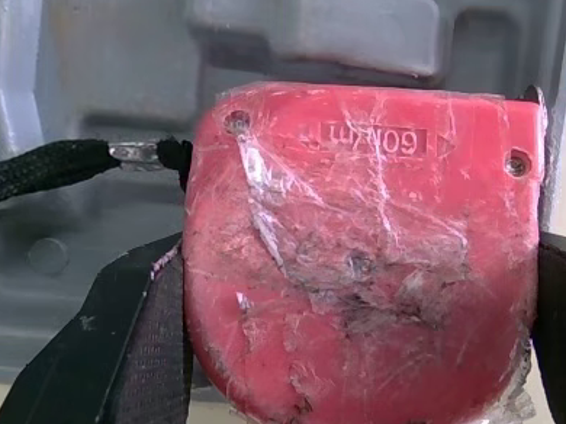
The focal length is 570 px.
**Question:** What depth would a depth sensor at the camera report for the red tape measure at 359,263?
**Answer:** Around 9 centimeters.

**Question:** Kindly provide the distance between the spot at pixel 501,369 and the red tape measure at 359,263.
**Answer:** Around 3 centimeters.

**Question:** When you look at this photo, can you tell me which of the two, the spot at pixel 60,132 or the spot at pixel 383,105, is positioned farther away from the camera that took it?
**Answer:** The spot at pixel 60,132.

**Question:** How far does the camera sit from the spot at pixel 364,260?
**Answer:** Around 9 centimeters.

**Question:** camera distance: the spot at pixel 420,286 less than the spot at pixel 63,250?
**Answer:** Yep.

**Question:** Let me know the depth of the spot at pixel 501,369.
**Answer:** Around 9 centimeters.

